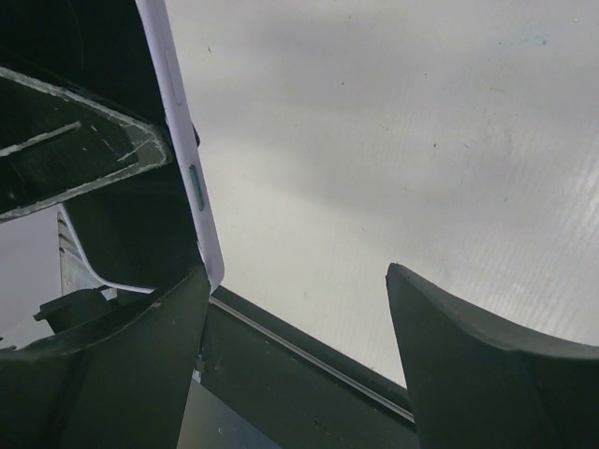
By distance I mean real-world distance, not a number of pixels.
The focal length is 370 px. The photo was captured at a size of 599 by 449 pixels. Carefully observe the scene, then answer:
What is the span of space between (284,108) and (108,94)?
246 mm

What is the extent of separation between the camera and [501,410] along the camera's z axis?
65mm

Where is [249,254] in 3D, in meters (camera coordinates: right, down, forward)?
(-0.059, 0.029, 0.423)

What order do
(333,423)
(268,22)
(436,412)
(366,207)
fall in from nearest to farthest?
(436,412), (366,207), (268,22), (333,423)

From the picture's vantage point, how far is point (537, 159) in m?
0.251

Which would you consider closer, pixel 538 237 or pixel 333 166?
pixel 538 237

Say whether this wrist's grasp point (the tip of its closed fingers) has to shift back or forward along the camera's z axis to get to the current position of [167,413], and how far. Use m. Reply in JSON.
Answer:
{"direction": "back", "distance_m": 0.046}

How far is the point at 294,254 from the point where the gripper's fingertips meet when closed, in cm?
23.6

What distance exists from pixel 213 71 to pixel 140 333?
14.92 inches

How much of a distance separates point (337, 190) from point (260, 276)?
5.61 inches

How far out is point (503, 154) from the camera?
0.262 metres

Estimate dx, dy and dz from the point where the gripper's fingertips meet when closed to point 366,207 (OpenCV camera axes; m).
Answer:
(0.061, -0.038, 0.180)

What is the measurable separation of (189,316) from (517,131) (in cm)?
25.1

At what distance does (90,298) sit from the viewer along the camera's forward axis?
1.450 feet

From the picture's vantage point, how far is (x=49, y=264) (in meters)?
0.702

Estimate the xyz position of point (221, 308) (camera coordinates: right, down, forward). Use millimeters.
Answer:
(-101, 101, 466)

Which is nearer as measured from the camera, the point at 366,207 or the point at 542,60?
the point at 542,60

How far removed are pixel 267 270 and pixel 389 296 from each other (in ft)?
0.908

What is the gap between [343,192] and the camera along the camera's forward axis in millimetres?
340

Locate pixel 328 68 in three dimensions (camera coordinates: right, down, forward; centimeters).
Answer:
(2.5, -14.4, 32.5)

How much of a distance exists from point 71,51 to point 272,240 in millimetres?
286

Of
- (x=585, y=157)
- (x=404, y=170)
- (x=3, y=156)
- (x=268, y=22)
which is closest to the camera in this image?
(x=3, y=156)

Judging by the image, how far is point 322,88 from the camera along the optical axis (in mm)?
333

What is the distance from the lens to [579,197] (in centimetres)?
24.2

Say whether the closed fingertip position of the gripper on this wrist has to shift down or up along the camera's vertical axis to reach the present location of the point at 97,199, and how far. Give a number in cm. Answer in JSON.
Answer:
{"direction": "up", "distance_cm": 3.0}

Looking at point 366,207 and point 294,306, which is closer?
point 366,207

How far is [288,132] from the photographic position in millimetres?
362
